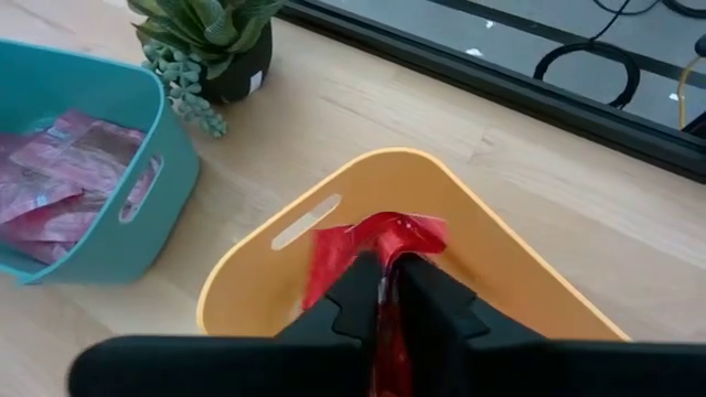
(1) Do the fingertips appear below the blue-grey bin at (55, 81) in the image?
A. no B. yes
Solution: B
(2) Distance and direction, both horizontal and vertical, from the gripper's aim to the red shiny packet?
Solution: 0.0 cm right / 0.9 cm up
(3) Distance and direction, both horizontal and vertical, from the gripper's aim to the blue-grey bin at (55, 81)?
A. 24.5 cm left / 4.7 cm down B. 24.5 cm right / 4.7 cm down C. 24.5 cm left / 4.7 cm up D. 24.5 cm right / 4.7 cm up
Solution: C
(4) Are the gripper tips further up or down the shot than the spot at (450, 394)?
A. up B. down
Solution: A
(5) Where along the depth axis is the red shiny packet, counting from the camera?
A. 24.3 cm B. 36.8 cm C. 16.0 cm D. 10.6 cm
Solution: D
